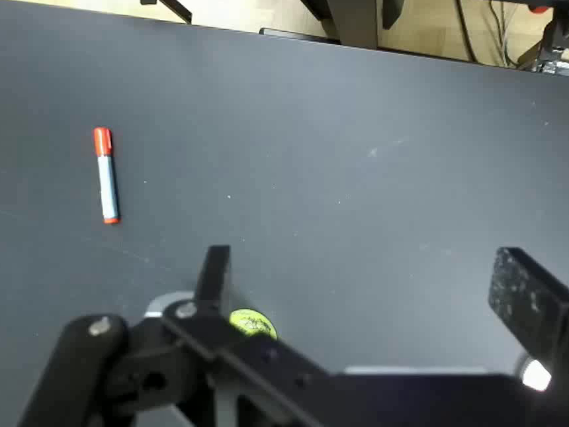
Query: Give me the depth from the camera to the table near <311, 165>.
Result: 61.4 centimeters
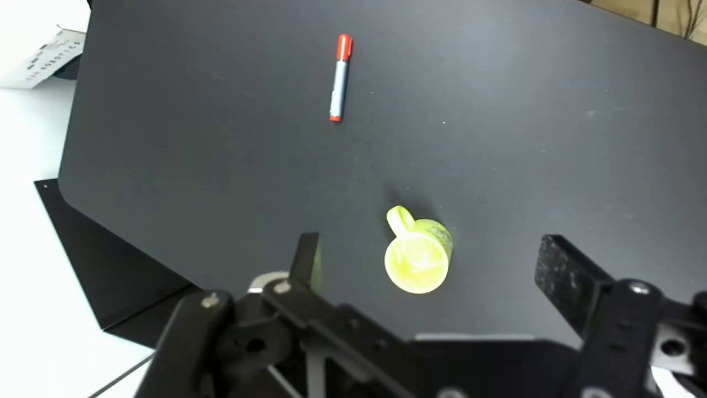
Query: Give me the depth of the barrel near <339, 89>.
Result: 63.9 centimeters
